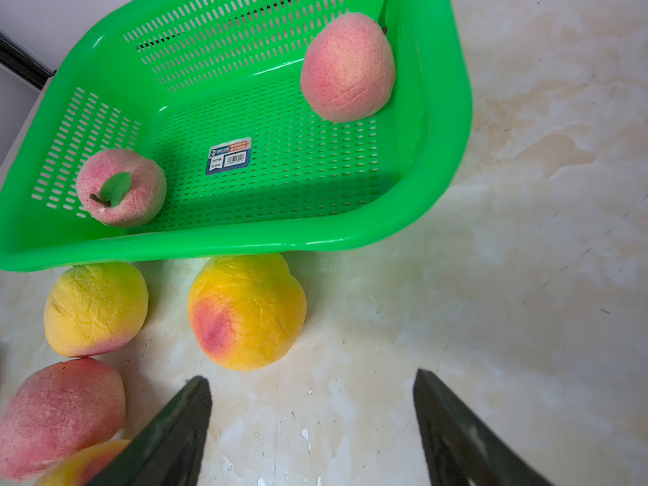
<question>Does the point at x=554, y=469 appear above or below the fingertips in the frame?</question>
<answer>The point at x=554, y=469 appears below the fingertips in the frame.</answer>
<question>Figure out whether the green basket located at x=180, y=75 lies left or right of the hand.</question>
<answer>Should be left.</answer>
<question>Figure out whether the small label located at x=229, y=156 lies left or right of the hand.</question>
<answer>Should be left.</answer>
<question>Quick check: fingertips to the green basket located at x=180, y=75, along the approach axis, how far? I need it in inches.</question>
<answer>The green basket located at x=180, y=75 is 12.4 inches ahead.</answer>
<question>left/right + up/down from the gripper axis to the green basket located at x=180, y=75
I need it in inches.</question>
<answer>Go 6.4 inches to the left and 4.0 inches up.</answer>
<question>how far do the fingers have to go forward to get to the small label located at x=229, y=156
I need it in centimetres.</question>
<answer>24.2 centimetres ahead.</answer>
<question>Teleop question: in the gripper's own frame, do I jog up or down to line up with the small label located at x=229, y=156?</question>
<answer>To aim directly at the small label located at x=229, y=156, the end effector must shift, in its own frame, up.</answer>
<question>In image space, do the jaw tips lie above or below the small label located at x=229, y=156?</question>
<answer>The jaw tips appear below the small label located at x=229, y=156 in the shot.</answer>
